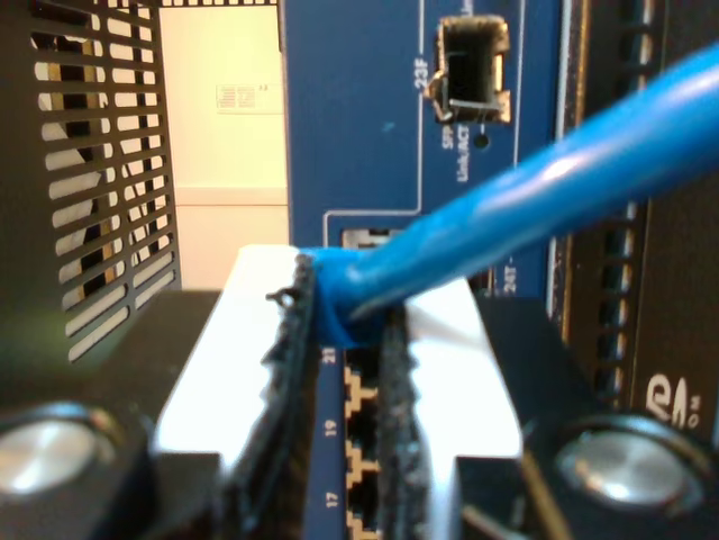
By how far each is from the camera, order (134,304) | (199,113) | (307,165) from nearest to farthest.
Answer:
(307,165)
(134,304)
(199,113)

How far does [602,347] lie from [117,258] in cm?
37.1

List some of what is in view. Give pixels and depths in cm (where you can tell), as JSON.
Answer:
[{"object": "blue cable", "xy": [539, 169]}, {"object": "blue network switch", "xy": [360, 135], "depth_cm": 11.6}]

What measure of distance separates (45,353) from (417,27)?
29.6cm

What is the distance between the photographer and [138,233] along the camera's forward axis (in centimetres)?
46.4

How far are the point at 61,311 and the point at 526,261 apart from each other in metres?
0.302

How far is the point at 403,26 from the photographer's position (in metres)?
0.110

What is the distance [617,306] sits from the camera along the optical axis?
0.367ft

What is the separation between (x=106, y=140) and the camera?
0.413m

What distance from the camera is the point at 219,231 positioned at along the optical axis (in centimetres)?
305.2

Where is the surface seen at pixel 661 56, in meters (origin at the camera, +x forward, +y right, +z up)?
(0.102, 0.043, 0.031)

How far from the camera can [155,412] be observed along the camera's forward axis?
68mm

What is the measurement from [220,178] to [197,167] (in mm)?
125

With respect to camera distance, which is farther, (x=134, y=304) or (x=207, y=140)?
(x=207, y=140)

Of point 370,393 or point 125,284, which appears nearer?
point 370,393

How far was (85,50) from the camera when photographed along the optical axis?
384mm

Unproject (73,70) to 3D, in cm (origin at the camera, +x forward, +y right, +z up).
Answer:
(36.8, -15.7, 10.5)

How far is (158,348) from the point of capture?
8.0 cm
